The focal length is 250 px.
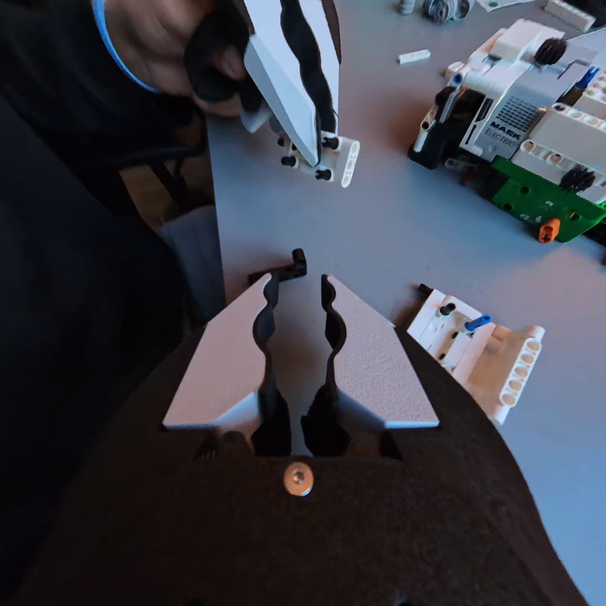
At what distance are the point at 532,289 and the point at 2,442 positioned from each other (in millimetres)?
322

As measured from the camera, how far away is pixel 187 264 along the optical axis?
1.111 feet

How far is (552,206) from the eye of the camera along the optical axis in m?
0.17

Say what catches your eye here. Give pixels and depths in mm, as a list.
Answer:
- table (377, 229): 188 mm

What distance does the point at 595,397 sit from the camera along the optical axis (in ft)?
0.46

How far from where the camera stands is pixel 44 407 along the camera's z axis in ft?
0.50

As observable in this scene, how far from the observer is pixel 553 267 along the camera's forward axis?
0.17m

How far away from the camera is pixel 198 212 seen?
0.40 m

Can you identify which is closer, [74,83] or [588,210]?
[588,210]

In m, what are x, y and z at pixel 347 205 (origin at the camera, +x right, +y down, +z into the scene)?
(0.035, -0.076, 0.197)

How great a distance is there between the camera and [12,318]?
0.474 feet

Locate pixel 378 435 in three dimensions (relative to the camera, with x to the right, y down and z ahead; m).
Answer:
(0.019, 0.033, 0.063)

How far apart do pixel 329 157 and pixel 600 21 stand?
14.52 inches

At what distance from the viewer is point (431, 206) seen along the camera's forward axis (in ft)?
0.64

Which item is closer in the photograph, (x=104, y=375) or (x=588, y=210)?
(x=588, y=210)

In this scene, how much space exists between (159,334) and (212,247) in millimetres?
152

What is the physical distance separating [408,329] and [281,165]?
6.58 inches

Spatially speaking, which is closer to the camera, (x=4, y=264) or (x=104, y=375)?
(x=4, y=264)
